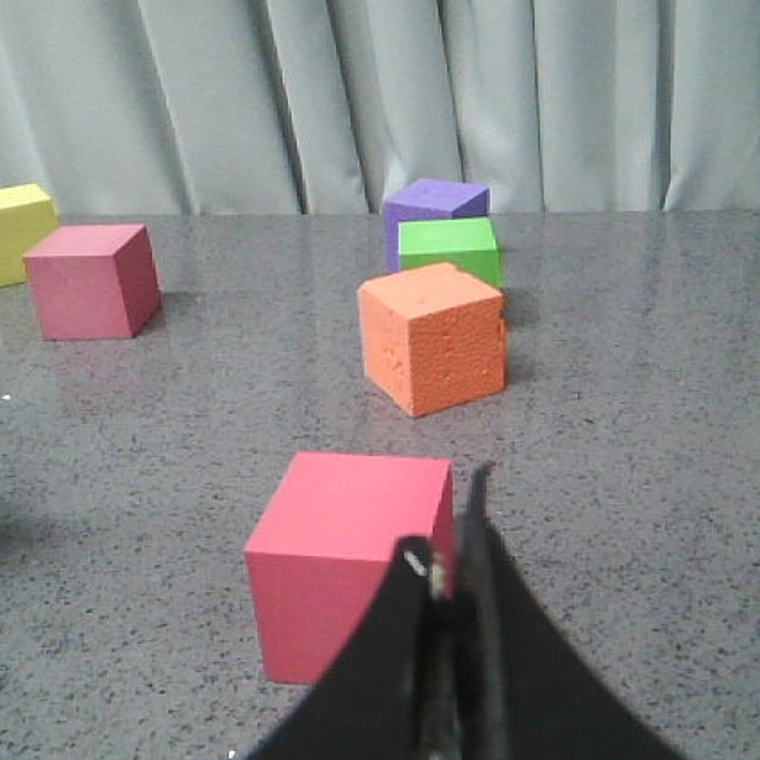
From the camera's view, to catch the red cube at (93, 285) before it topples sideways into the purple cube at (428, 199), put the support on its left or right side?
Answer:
Right
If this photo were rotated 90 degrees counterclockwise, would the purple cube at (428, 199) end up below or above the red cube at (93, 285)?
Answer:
Above
